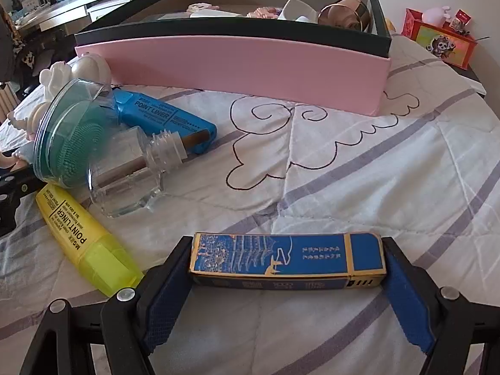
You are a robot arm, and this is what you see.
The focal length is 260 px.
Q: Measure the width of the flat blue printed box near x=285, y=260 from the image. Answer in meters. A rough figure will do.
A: 0.02
